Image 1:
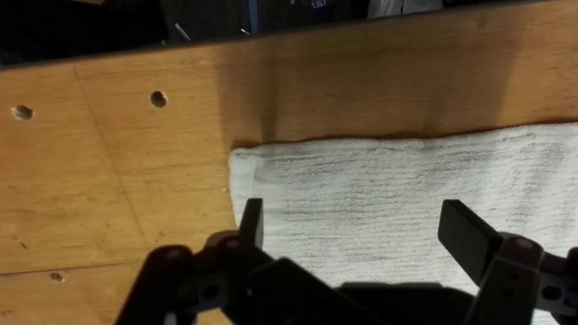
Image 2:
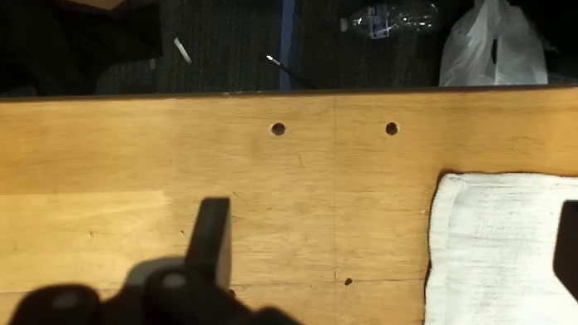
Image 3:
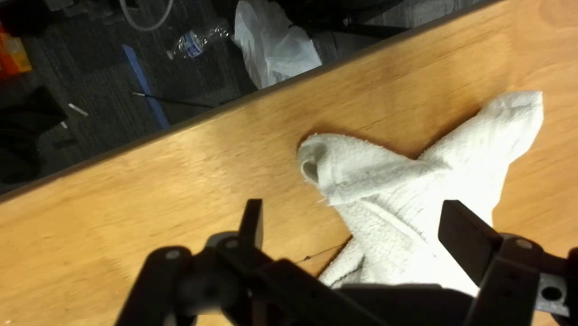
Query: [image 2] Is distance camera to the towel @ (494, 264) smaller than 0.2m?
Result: No
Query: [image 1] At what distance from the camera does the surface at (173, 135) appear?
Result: 0.207m
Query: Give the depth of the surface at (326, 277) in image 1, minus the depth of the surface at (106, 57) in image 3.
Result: -0.828m
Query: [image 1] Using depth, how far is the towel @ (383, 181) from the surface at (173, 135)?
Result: 0.137m
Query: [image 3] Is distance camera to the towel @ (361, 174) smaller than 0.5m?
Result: Yes
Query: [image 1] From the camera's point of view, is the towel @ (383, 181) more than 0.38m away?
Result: No
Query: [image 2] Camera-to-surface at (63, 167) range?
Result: 0.453m
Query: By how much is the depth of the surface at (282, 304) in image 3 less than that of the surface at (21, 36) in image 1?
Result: 0.864m
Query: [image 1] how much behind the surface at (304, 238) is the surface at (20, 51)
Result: 0.735m
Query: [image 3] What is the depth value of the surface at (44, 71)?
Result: 1.060m
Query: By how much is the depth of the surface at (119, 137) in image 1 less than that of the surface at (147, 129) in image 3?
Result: 0.983m
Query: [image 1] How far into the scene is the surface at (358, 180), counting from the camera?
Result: 0.215m
